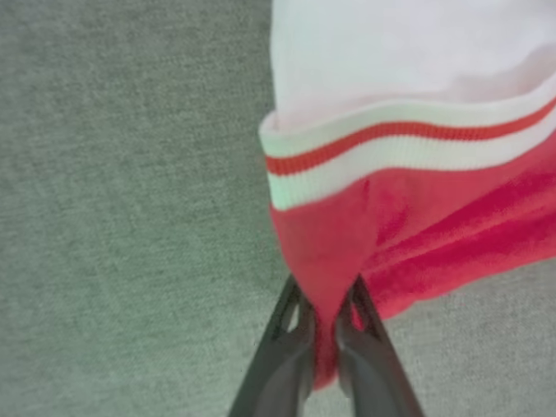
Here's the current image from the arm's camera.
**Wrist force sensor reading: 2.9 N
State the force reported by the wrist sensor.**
2.9 N

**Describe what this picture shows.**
A dark gripper is pinching the red part of a red and white fabric item with a striped band, over a plain grey-green surface.

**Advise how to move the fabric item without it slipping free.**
Keep a firm grip on the bunched fabric and lift it slowly.

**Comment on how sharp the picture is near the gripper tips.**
Rather blurry

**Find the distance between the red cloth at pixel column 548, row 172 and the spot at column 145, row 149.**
Around 0.116 meters, point to point.

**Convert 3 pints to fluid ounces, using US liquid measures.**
Three US pints equal 48 US fluid ounces.

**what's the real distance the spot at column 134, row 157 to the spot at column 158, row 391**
My estimate is 0.079 meters.

